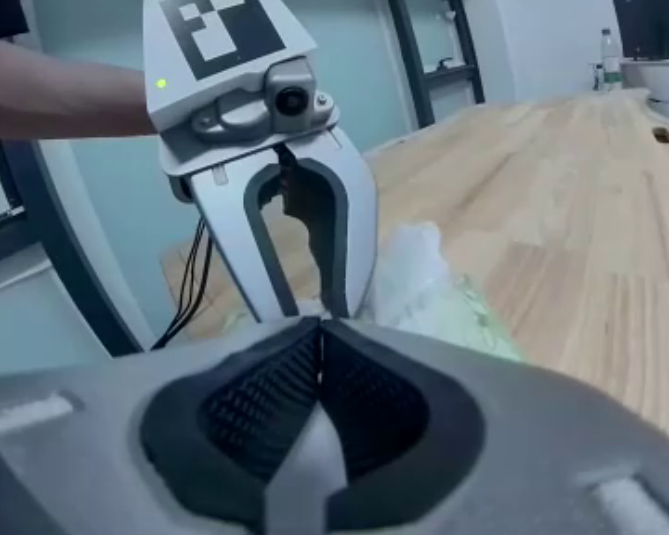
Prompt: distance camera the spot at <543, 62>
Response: ~1.901 metres

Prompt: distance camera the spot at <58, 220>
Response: ~0.533 metres

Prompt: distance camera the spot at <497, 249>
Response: ~0.270 metres

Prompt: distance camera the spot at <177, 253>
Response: ~0.512 metres

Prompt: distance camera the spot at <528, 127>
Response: ~0.578 metres

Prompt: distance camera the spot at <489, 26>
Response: ~1.474 metres

